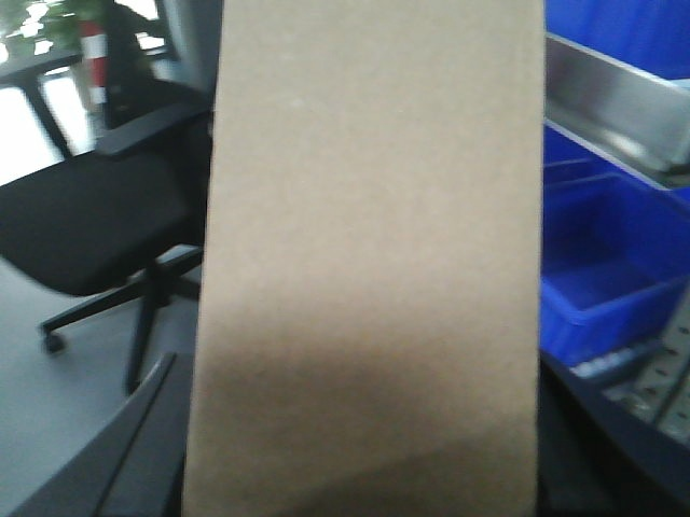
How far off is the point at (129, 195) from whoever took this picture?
Approximately 1.156m

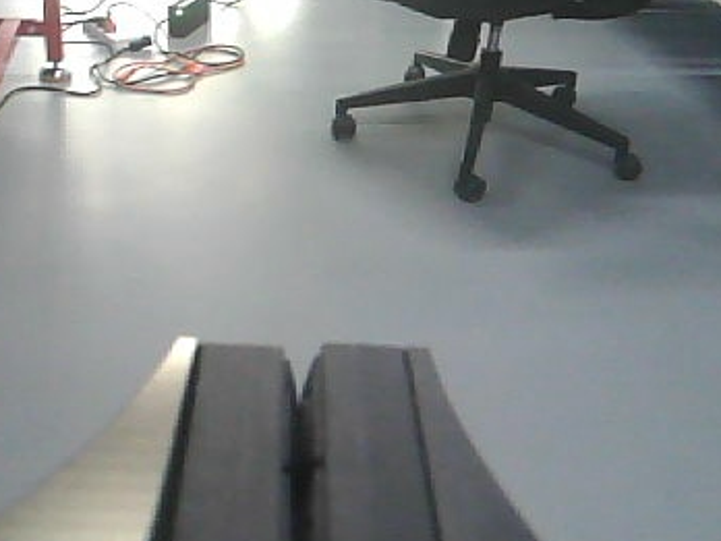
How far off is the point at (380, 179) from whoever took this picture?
Approximately 2.073m

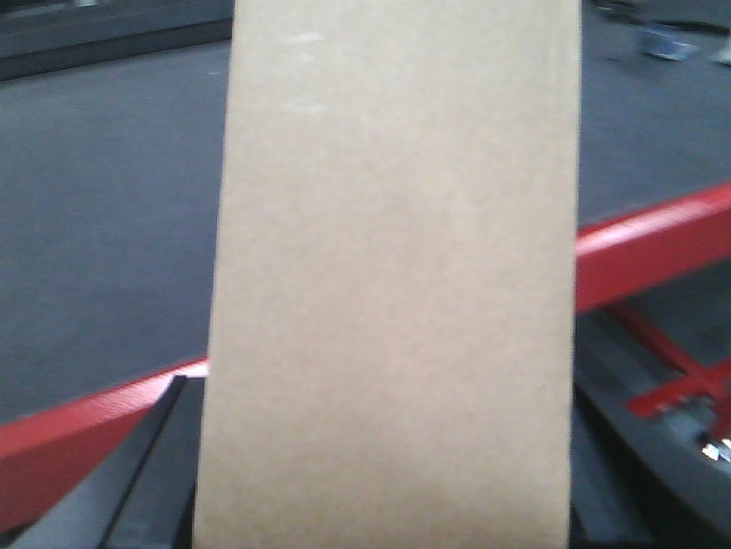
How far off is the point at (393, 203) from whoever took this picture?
Approximately 0.076m

